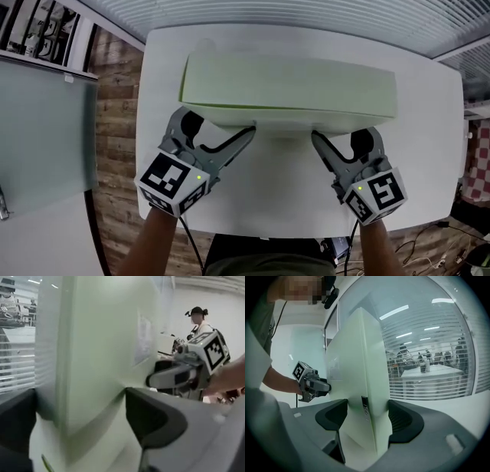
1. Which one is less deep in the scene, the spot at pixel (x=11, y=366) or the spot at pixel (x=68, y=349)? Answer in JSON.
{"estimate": "spot at pixel (x=68, y=349)"}
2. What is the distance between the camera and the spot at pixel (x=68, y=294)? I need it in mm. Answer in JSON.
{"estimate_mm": 45}
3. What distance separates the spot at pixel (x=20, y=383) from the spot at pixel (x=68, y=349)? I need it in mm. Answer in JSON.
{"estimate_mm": 340}
